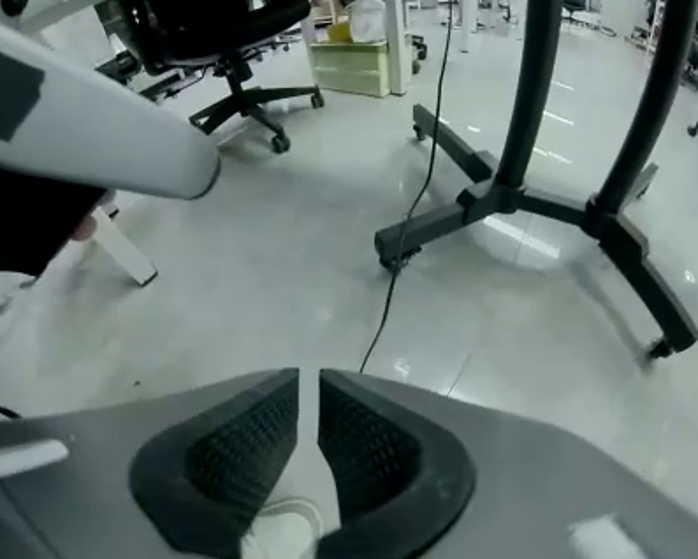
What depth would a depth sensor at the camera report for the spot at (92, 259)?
~57.1cm
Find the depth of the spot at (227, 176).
~73.3cm
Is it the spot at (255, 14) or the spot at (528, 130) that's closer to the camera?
the spot at (528, 130)
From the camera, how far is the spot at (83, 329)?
~44.4cm
